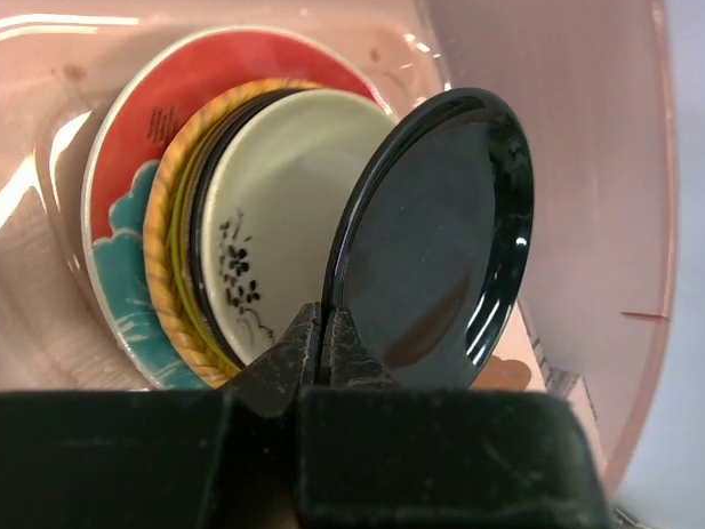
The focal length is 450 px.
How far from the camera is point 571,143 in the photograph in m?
0.358

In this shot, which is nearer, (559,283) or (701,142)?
(701,142)

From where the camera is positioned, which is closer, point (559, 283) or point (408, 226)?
point (408, 226)

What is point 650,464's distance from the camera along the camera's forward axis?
590 mm

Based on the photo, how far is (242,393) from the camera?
3.03 inches

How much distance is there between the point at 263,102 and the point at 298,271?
0.082 m

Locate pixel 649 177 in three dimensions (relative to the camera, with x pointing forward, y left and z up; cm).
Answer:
(33.2, -21.9, 6.4)

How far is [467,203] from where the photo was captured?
21.1cm

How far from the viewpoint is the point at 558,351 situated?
562 mm

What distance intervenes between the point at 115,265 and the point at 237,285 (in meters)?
0.051

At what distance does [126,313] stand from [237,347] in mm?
50

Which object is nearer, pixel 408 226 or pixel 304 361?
pixel 304 361

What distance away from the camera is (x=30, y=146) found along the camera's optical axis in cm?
19.6

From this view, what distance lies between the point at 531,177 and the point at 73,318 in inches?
9.03

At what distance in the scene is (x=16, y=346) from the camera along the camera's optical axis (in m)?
0.193

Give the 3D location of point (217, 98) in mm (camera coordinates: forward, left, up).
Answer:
(208, 63, 77)

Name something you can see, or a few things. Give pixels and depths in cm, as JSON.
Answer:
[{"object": "black plate", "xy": [433, 239], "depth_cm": 20.1}]

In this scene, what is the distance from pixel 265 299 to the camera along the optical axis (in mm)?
201
